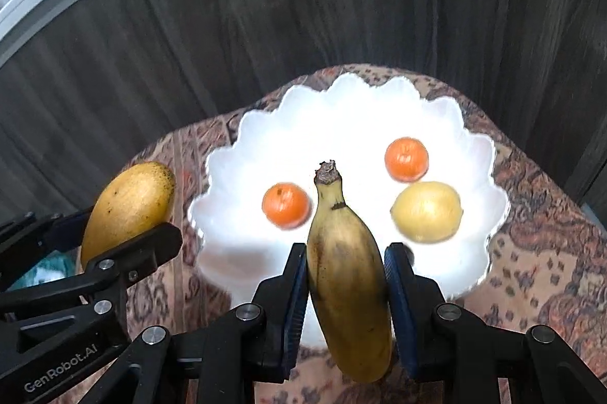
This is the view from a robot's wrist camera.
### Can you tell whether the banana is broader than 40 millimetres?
No

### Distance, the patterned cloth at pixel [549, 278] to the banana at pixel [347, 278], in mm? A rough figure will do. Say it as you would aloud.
Two hundred forty-nine millimetres

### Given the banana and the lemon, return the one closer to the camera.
The banana

